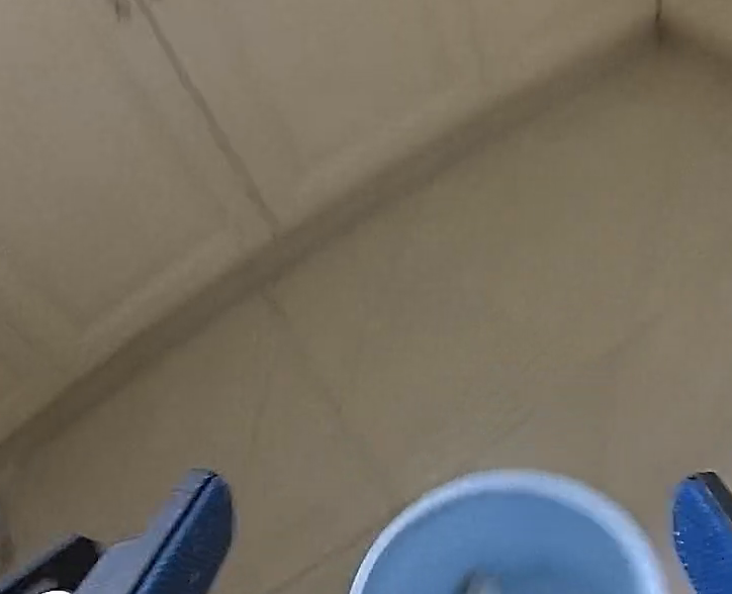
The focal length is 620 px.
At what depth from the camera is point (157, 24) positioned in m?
0.709

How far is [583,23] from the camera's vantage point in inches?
39.11

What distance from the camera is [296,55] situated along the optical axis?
828 millimetres

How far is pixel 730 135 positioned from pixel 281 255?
772mm

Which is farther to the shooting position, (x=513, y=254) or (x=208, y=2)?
(x=513, y=254)

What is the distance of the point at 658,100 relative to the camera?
0.971 meters

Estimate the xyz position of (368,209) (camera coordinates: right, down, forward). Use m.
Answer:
(0.003, -0.147, 1.050)

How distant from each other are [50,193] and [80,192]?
0.147ft

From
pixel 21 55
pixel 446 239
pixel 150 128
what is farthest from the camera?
pixel 446 239

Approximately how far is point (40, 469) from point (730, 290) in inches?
45.21

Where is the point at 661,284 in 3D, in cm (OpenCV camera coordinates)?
(39.2, -1.9, 76.8)

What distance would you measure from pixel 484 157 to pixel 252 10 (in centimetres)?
46.4

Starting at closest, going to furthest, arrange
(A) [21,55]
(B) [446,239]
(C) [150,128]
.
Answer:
(A) [21,55] → (C) [150,128] → (B) [446,239]

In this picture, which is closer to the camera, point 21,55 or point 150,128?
point 21,55

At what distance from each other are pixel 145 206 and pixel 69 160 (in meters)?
0.140

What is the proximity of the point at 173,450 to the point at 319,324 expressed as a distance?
29.9 cm

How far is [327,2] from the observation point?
0.795m

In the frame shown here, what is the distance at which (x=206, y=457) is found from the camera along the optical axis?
0.879 metres

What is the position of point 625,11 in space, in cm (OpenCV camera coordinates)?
(46.8, -54.1, 100.8)

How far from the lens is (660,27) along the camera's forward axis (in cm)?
106.3

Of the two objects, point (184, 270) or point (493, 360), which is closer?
point (493, 360)

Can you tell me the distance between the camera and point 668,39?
105.5cm

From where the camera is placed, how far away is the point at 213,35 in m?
0.755
